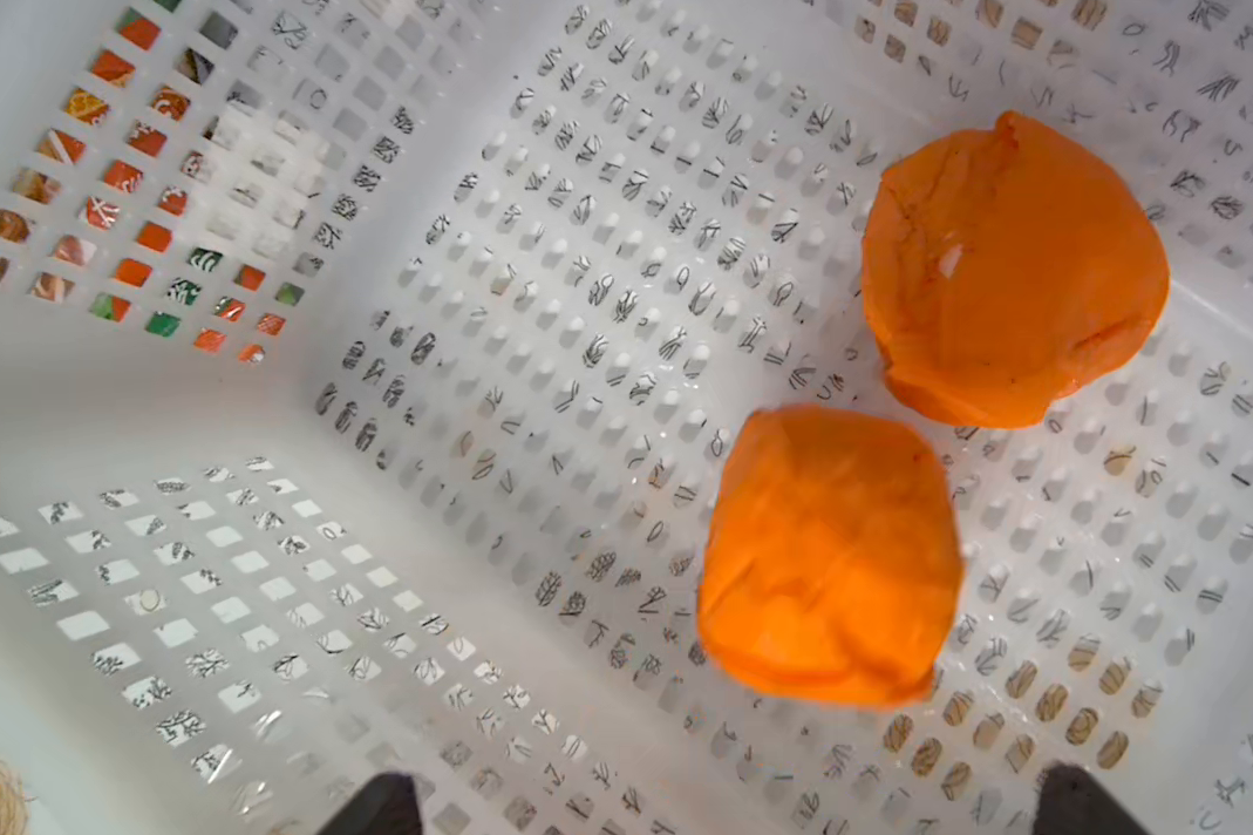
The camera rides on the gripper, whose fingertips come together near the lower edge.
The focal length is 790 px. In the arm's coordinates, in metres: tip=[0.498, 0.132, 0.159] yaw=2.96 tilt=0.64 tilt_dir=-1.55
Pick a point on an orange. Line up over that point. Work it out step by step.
Orange: pixel (1015, 259)
Where the gripper would land: (776, 674)
Error right in the image: about 0.054 m
Error up in the image: about 0.086 m
Image right, in the arm's axes = (cos(yaw), sin(yaw)) = (cos(2.96), sin(2.96)) = (-0.984, 0.181)
Image up, in the arm's axes = (-sin(yaw), cos(yaw)) = (-0.181, -0.984)
Move = error right * image right + error up * image up = 0.054 * (-0.984, 0.181) + 0.086 * (-0.181, -0.984) = (-0.069, -0.075) m
New position = tip + move = (0.498, 0.132) + (-0.069, -0.075) = (0.429, 0.057) m
Length of the move = sqrt((-0.069)^2 + (-0.075)^2) = 0.102 m
Lined up already (within 0.02 m)? 0.102 >= 0.02, so no
